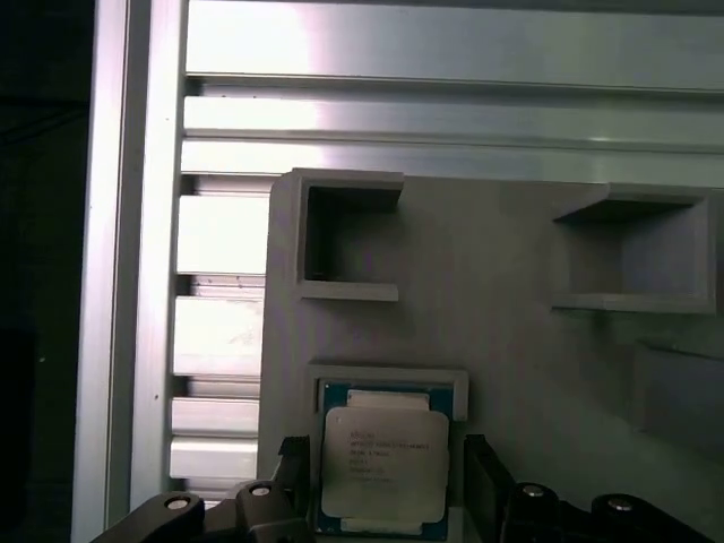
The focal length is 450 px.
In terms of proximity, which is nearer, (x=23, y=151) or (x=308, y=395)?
(x=308, y=395)

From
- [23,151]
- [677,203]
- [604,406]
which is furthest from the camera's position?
[23,151]

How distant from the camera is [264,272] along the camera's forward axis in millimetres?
179

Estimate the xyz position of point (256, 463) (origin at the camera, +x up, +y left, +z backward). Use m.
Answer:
(-0.074, 0.041, -0.176)

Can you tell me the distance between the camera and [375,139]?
0.589ft

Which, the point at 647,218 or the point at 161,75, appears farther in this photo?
the point at 161,75

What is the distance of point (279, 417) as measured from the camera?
0.168 metres

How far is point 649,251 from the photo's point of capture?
0.154 metres

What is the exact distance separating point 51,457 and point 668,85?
1.252 metres

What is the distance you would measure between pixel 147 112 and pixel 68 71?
3.602 feet

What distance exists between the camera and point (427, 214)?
0.565 feet

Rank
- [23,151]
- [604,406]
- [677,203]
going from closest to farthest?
[677,203] → [604,406] → [23,151]

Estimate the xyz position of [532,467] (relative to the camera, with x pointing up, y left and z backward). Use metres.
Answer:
(-0.072, -0.065, -0.168)

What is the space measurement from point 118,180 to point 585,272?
7.33 inches

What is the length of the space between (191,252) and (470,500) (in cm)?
13.5

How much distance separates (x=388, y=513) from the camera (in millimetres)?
153

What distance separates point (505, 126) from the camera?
0.180m

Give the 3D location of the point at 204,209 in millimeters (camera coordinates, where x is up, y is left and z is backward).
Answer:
(27, 62, -179)

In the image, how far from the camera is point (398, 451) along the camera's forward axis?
0.153 meters

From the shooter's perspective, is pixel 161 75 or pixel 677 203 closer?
pixel 677 203

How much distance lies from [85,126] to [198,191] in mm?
1062

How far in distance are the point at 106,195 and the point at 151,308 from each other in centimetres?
4.8

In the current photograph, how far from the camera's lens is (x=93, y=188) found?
0.176 m
